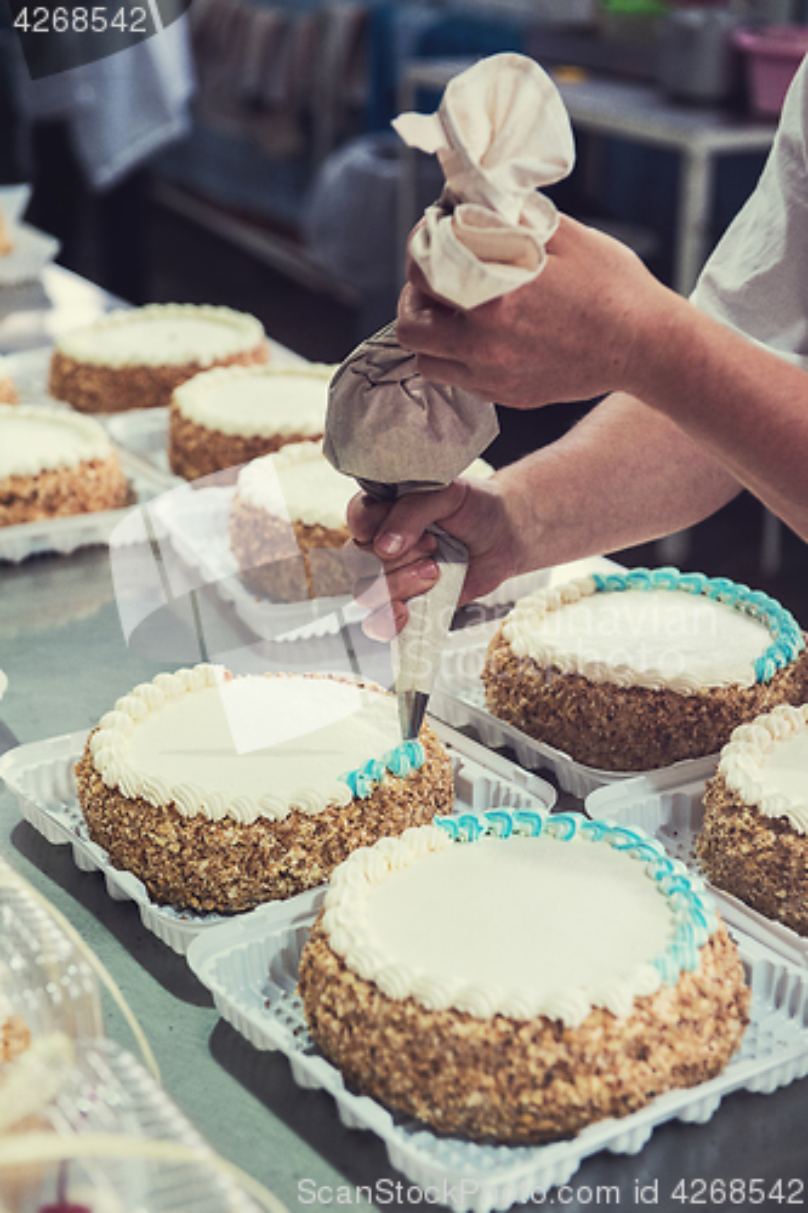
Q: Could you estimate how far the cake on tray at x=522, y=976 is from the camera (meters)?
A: 1.124 m
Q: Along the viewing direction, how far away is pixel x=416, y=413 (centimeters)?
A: 120.7 cm
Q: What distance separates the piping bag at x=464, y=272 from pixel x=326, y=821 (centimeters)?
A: 34.7 cm
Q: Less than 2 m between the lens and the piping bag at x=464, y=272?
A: yes
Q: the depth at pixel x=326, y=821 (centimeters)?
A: 126.8 cm
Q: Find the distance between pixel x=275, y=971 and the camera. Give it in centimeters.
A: 121.1 cm
